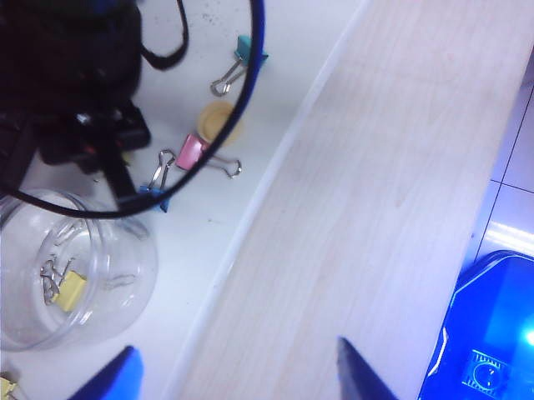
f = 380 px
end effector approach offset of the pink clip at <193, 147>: 20.5 cm
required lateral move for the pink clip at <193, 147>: left
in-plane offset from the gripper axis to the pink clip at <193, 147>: left 5.3 cm, then down 2.4 cm
